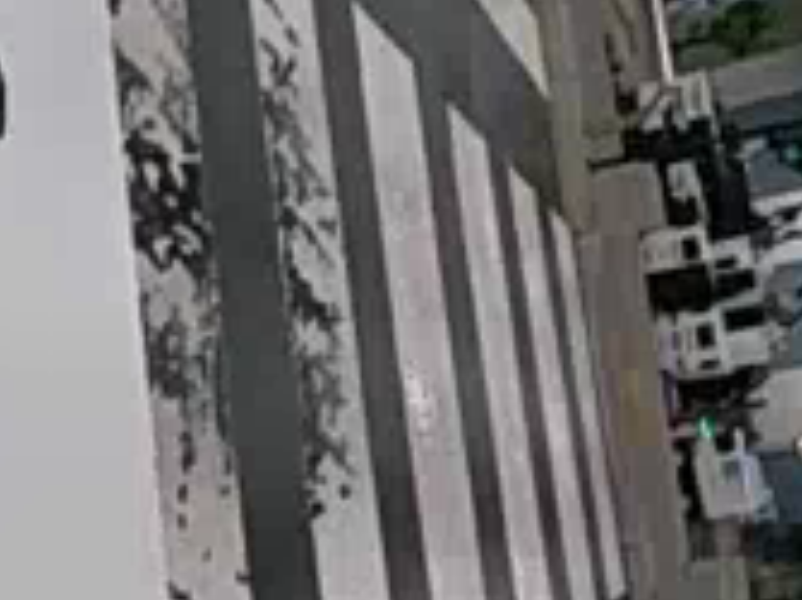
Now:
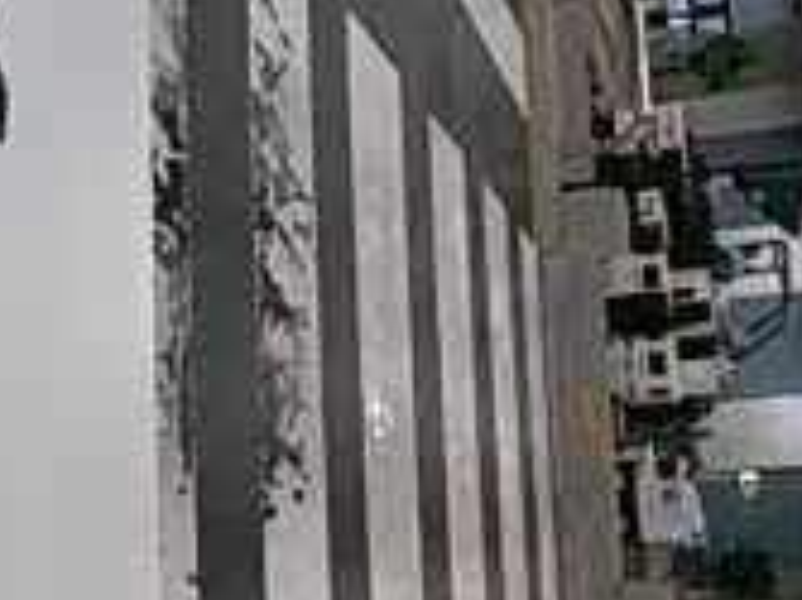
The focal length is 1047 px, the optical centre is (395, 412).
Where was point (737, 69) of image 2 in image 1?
[759, 32]
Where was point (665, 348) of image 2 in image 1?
[712, 320]
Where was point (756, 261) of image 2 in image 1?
[797, 225]
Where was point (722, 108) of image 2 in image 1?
[748, 73]
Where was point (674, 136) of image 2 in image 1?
[701, 105]
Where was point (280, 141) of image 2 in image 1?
[296, 137]
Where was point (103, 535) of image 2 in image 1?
[93, 483]
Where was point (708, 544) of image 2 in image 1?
[776, 518]
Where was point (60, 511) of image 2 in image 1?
[41, 456]
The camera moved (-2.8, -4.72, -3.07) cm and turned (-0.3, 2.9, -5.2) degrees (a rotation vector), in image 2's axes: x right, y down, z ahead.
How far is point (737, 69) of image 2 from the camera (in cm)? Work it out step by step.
Same point in image 1: (759, 32)
Lens distortion: small
Corrected for the turn = (759, 32) rotated by (0.3, -2.9, 5.2) degrees = (734, 64)
Disparity in y = 64 − 69 = -5 px, too small to triangulate
Estimated depth ≈ 1461.6 cm
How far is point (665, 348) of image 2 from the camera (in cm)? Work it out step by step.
Same point in image 1: (712, 320)
Lens distortion: small
Corrected for the turn = (712, 320) rotated by (0.3, -2.9, 5.2) degrees = (662, 342)
Disparity in y = 342 − 348 = -6 px, too small to triangulate
Estimated depth ≈ 921.3 cm
